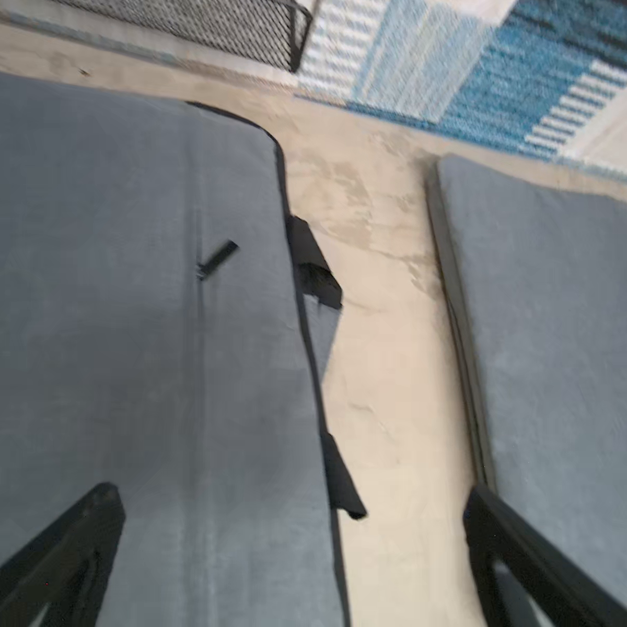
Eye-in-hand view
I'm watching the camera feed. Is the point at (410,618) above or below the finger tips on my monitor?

The point at (410,618) appears below the finger tips in the image.

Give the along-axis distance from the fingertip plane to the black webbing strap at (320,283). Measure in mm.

Around 180 mm forward.

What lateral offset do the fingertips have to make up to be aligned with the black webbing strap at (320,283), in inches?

I'd say 0.6 in to the right.

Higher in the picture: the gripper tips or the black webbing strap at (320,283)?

In the picture, the black webbing strap at (320,283) appears higher than the gripper tips.

